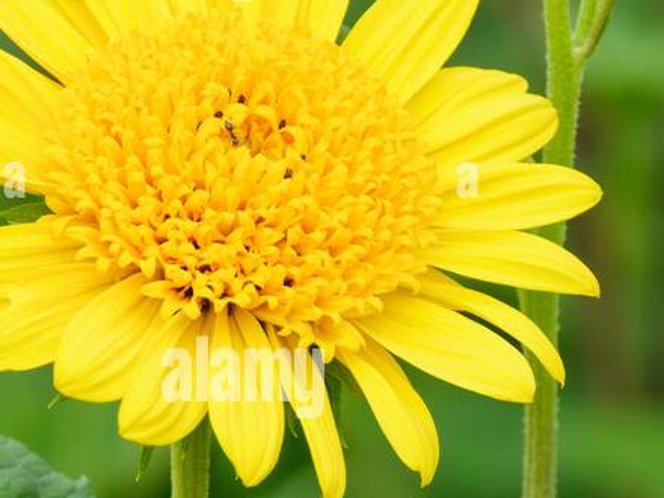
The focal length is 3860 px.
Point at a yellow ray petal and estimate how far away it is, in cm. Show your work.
Location: (245, 394)
Edges: (234, 314), (257, 482)
Apparent size = sqrt((257 - 234)^2 + (482 - 314)^2) = 170 px
True size: about 1.8 cm
Distance = focal length * true size / apparent size = 3860 * 1.8 / 170 = 40.9 cm
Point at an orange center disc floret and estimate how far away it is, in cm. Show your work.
Location: (245, 174)
Edges: (64, 107), (424, 242)
Apparent size = sqrt((424 - 64)^2 + (242 - 107)^2) = 384 px
True size: about 4.2 cm
Distance = focal length * true size / apparent size = 3860 * 4.2 / 384 = 42.2 cm
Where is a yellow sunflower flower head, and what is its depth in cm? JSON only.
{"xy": [239, 183], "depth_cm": 42.3}
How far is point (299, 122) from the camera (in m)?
0.430
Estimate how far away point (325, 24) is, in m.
0.443
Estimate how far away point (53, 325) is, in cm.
41.8
